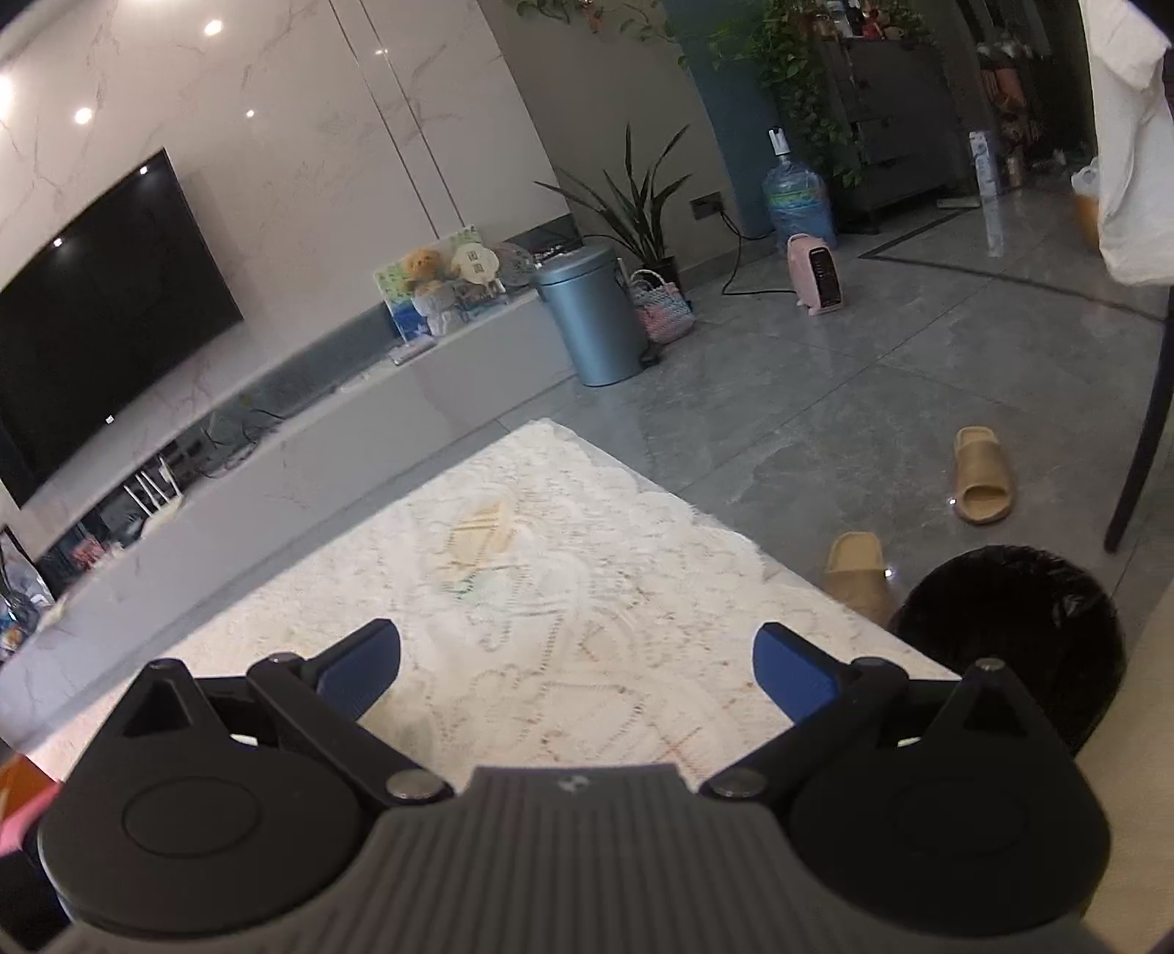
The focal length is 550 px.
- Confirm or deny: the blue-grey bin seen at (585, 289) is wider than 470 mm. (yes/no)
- no
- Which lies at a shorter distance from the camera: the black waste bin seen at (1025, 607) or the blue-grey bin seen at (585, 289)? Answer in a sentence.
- Out of the black waste bin seen at (1025, 607) and the blue-grey bin seen at (585, 289), closest to the camera is the black waste bin.
